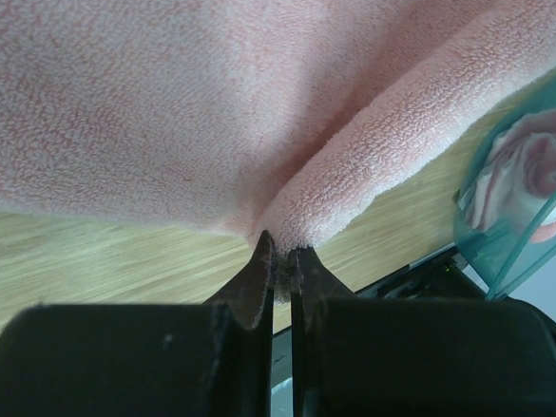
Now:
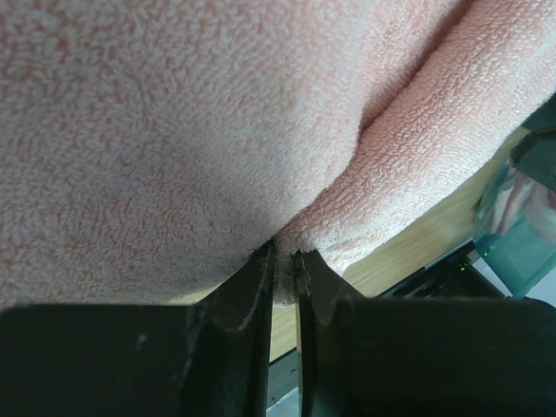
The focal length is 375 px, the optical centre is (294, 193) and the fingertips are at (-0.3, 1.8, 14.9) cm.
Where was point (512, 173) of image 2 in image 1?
[491, 158]
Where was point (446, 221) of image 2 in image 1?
[425, 215]
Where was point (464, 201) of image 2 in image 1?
[441, 195]
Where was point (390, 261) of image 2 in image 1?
[368, 250]
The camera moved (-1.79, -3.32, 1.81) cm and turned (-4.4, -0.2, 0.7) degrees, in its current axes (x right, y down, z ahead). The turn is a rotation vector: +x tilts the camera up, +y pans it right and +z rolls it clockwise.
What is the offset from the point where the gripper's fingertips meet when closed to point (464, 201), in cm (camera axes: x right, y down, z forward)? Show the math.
In image 1: (441, 195)
Lens distortion: small
Corrected for the turn = (441, 195) rotated by (4.4, 0.2, -0.7) degrees = (443, 164)
Shift in y = 164 - 201 = -37 px
Pixels from centre = 164 - 193 = -29 px
Depth = (focal length * move down - pixels from centre * move ahead) / shift = (375 * (-3.32) - (-29) * 1.81) / (-37) = (-1245 - (-52.49)) / (-37) = -1192.51 / (-37) = 32.2 cm
Right of the camera: about 14.7 cm
Down from the camera: about 0.8 cm
From the fingertips = (right, down, depth) - fingertips = (14.7, 0.8, 32.2) - (-0.3, 1.8, 14.9) = (15.0, -1.0, 17.3) cm
If I closed now, would that point be between the fingertips? no
